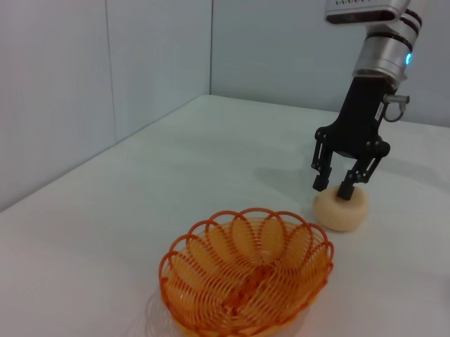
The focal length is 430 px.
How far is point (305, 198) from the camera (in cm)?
57.5
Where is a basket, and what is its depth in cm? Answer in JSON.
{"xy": [247, 276], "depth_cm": 40.5}
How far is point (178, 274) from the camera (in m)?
0.381
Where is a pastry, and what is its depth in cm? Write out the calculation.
Location: (341, 210)
Opposite edges: (312, 209), (368, 209)
Span in the image = 368 - 312 = 56 px
True span ≈ 6.3 cm
Distance = focal length · true span / span in the image = 430 · 6.3 / 56 = 48.4 cm
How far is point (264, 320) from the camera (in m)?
0.360
